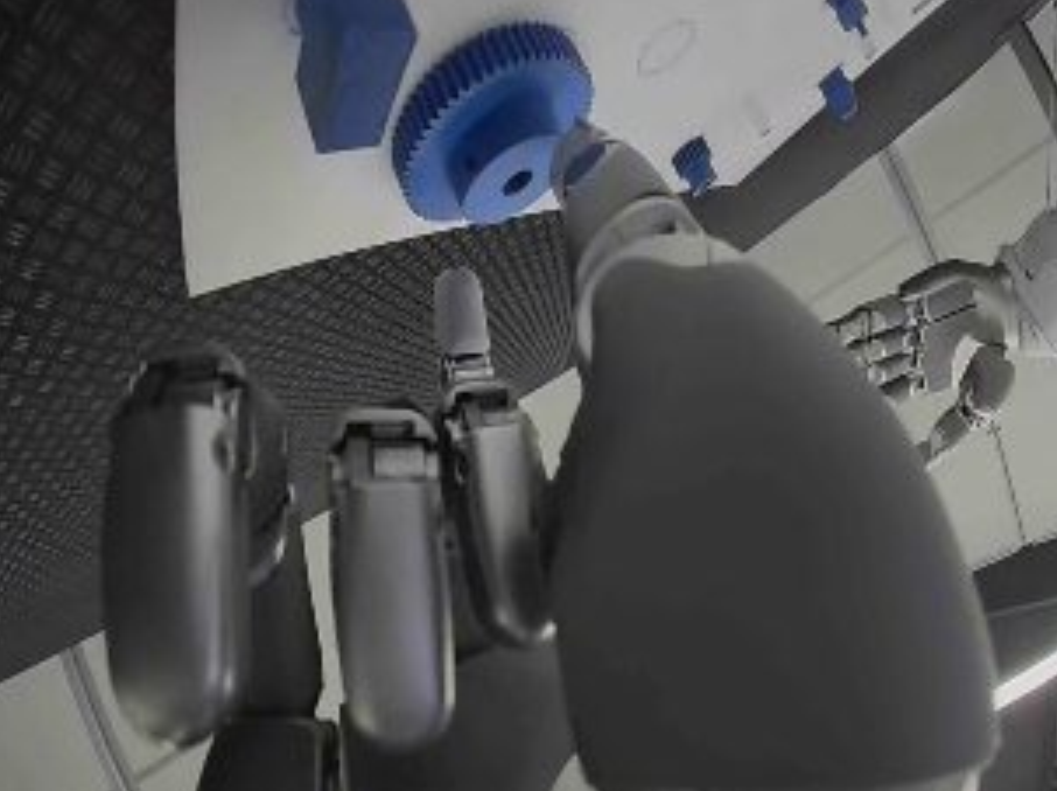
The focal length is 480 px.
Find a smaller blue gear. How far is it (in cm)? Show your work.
Position in the image: (481, 131)
Opposite edges: (433, 219), (544, 24)
Apparent size = √((544 - 433)² + (219 - 24)²) = 224 px
Real size ≈ 5.8 cm
Distance = focal length × real size / apparent size = 480 × 5.8 / 224 = 12.4 cm
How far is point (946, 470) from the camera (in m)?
1.298
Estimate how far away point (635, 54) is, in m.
0.154
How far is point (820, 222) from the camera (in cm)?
145.9
